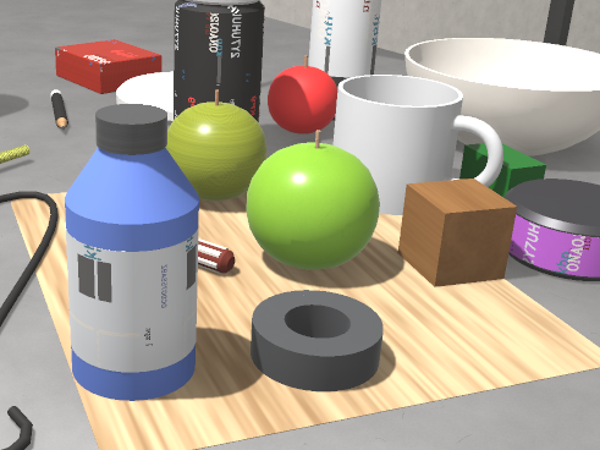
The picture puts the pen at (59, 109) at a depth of 74.5 cm.
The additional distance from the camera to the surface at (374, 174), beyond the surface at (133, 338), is 22.2 cm.
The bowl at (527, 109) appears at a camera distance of 67.2 cm.
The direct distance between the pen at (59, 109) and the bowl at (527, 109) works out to 38.4 cm.
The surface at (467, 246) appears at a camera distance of 50.5 cm.
